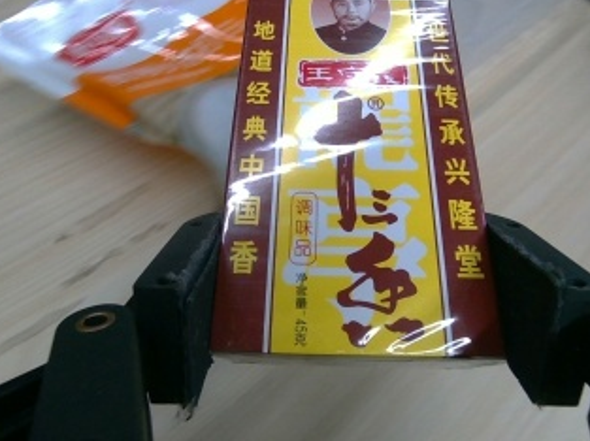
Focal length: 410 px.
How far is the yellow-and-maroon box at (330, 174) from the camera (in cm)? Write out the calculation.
Physical size ~ 5.4 cm
Endpoints: (227, 174), (477, 174)
Size in pixels = 477 - 227 = 250 px
Depth = focal length * physical size / size in pixels = 410 * 5.4 / 250 = 8.9 cm
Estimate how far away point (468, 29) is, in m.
0.324
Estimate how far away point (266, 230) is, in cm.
8.3
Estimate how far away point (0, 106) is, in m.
0.241
